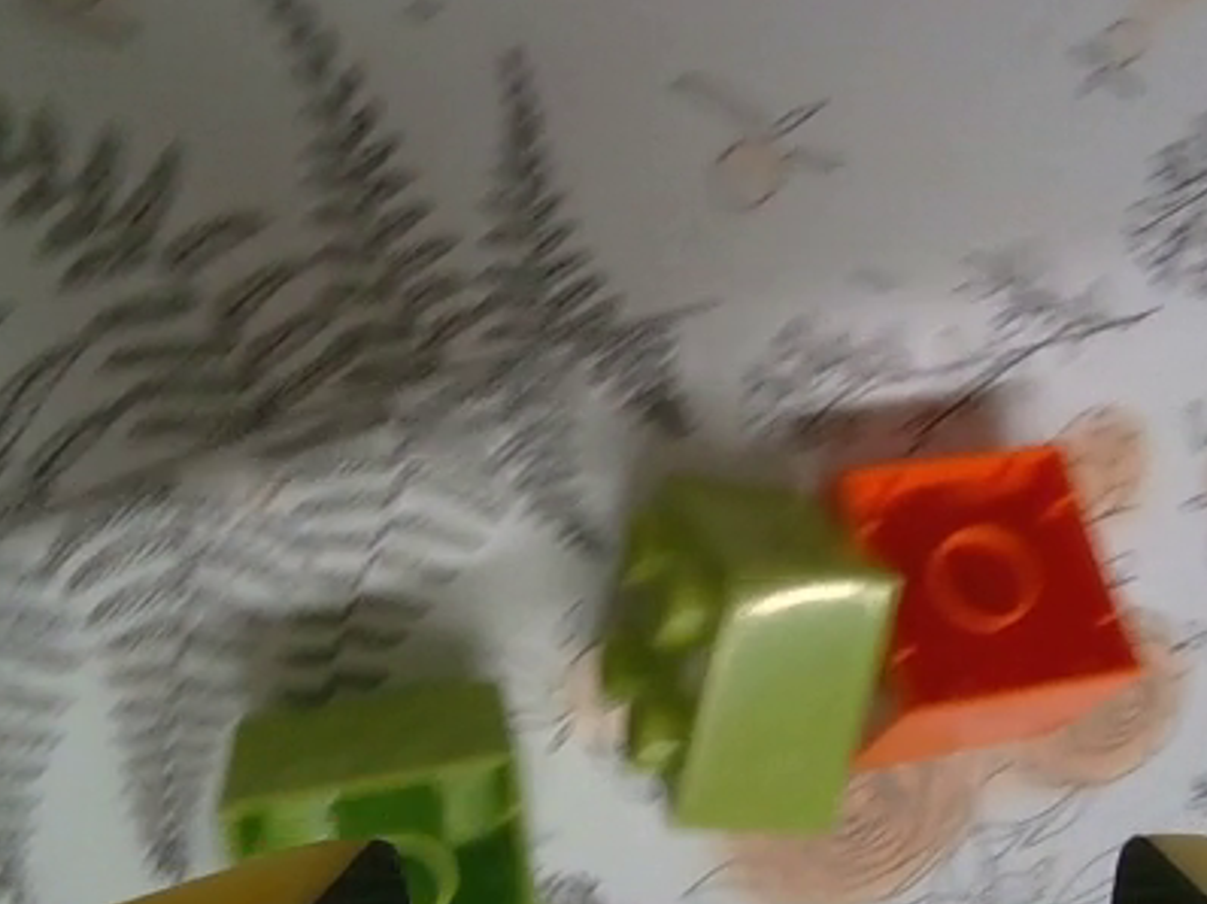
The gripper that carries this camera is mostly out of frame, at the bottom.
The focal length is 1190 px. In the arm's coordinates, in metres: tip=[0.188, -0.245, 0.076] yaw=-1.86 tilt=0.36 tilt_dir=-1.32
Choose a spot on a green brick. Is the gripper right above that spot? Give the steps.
Green brick: at (750, 611)
Spot straight below the gripper: (651, 692)
Offset right in the picture ≈ 0.009 m
Offset up in the picture ≈ 0.011 m
Picture right, in the arm's axes = (cos(yaw), sin(yaw)) = (cos(-1.86), sin(-1.86)) = (-0.285, -0.958)
Picture up, in the arm's axes = (-sin(yaw), cos(yaw)) = (0.958, -0.285)
Move = offset right · picture right + offset up · picture up = 0.009 · (-0.285, -0.958) + 0.011 · (0.958, -0.285) = (0.008, -0.012) m
Goal = tip + move = (0.188, -0.245) + (0.008, -0.012) = (0.196, -0.257) m
Length of the move = √(0.008² + (-0.012)²) = 0.014 m
Lined up (within 0.02 m)? 0.014 < 0.02, so yes
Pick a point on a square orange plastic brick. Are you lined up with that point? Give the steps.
Square orange plastic brick: at (1008, 647)
Spot straight below the gripper: (651, 692)
Offset right in the picture ≈ 0.043 m
Offset up in the picture ≈ -0.001 m
Picture right, in the arm's axes = (cos(yaw), sin(yaw)) = (cos(-1.86), sin(-1.86)) = (-0.285, -0.958)
Picture up, in the arm's axes = (-sin(yaw), cos(yaw)) = (0.958, -0.285)
Move = offset right · picture right + offset up · picture up = 0.043 · (-0.285, -0.958) + (-0.001) · (0.958, -0.285) = (-0.013, -0.041) m
Goal = tip + move = (0.188, -0.245) + (-0.013, -0.041) = (0.175, -0.286) m
Length of the move = √((-0.013)² + (-0.041)²) = 0.043 m
Lined up (within 0.02 m)? 0.043 ≥ 0.02, so no
